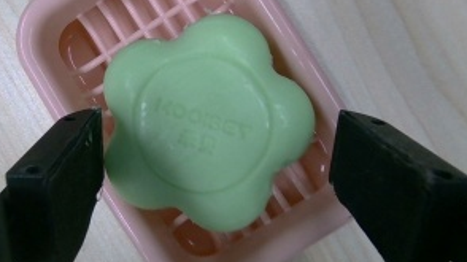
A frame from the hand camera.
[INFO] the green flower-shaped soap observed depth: 0.095m
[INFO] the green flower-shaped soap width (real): 0.055m
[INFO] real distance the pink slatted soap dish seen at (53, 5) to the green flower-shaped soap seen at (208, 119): 0.068m
